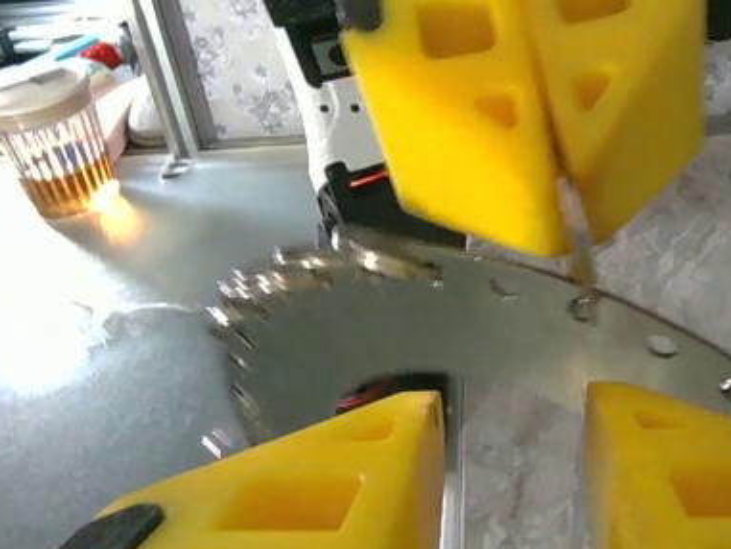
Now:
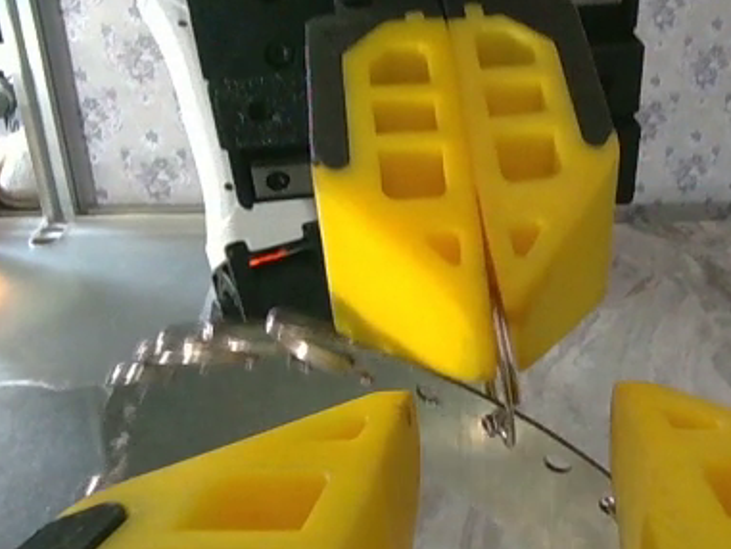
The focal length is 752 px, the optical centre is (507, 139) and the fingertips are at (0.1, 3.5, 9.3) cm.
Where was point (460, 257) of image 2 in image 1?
[516, 119]
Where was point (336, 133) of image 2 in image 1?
out of view
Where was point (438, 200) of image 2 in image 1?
[486, 54]
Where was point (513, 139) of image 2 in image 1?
out of view
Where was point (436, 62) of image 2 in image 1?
out of view
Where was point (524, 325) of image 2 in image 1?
[598, 191]
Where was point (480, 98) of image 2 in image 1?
out of view
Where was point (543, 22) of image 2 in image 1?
out of view
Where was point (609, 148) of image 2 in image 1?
out of view
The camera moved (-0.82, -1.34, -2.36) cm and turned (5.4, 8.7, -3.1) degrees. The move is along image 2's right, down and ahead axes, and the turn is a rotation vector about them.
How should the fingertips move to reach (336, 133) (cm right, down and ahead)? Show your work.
Match in image 1: out of view, so can't triangulate
Depth by eye ≈ 12.4 cm
Right of the camera = (x − centre x) × depth ÷ focal length = (336 − 507) × 12.4 ÷ 752 = -2.8 cm
Down from the camera = (y − centre y) × depth ÷ focal length = (133 − 139) × 12.4 ÷ 752 = -0.1 cm
From the fingertips = (right, down, depth) − fingertips = (-2.8, -0.1, 12.4) − (0.1, 3.5, 9.3) = (-2.9, -3.6, 3.1) cm
Would closing now pinch that exact spot? no
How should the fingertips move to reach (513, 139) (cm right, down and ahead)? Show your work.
Match in image 1: out of view, so can't triangulate
Depth by eye ≈ 12.6 cm
Right of the camera = (x − centre x) × depth ÷ focal length = (513 − 507) × 12.6 ÷ 752 = 0.1 cm
Down from the camera = (y − centre y) × depth ÷ focal length = (139 − 139) × 12.6 ÷ 752 = 0.0 cm
From the fingertips = (right, down, depth) − fingertips = (0.1, 0.0, 12.6) − (0.1, 3.5, 9.3) = (0.0, -3.5, 3.3) cm
Would closing now pinch that exact spot? no
